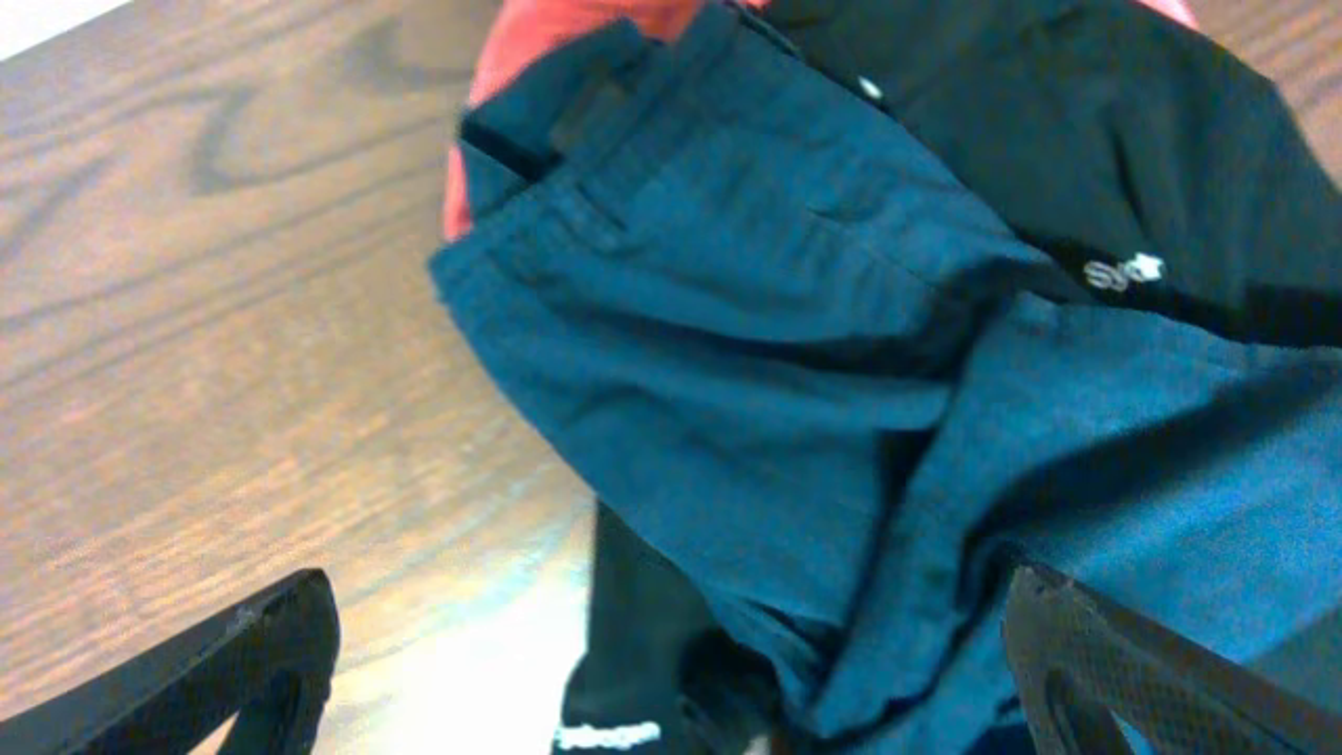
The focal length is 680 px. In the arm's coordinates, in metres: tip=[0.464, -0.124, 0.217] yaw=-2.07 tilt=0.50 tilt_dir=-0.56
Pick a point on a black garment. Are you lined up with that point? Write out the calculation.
Black garment: pixel (1116, 135)
Spot straight below the gripper: (654, 496)
Offset right in the picture: about 0.218 m
Offset up in the picture: about 0.164 m
Picture right, in the arm's axes = (cos(yaw), sin(yaw)) = (cos(-2.07), sin(-2.07)) = (-0.479, -0.878)
Picture up, in the arm's axes = (-sin(yaw), cos(yaw)) = (0.878, -0.479)
Move = offset right * picture right + offset up * picture up = 0.218 * (-0.479, -0.878) + 0.164 * (0.878, -0.479) = (0.040, -0.270) m
Target = tip + move = (0.464, -0.124) + (0.040, -0.270) = (0.504, -0.394) m
Distance to move = sqrt(0.040^2 + (-0.270)^2) = 0.273 m
Lined up (within 0.02 m)? 0.273 >= 0.02, so no
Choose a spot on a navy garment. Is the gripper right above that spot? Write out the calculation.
Navy garment: pixel (827, 378)
Spot straight below the gripper: (654, 496)
Offset right in the picture: about 0.067 m
Offset up in the picture: about 0.046 m
Picture right, in the arm's axes = (cos(yaw), sin(yaw)) = (cos(-2.07), sin(-2.07)) = (-0.479, -0.878)
Picture up, in the arm's axes = (-sin(yaw), cos(yaw)) = (0.878, -0.479)
Move = offset right * picture right + offset up * picture up = 0.067 * (-0.479, -0.878) + 0.046 * (0.878, -0.479) = (0.008, -0.081) m
Target = tip + move = (0.464, -0.124) + (0.008, -0.081) = (0.472, -0.205) m
Distance to move = sqrt(0.008^2 + (-0.081)^2) = 0.081 m
Lined up (within 0.02 m)? 0.081 >= 0.02, so no
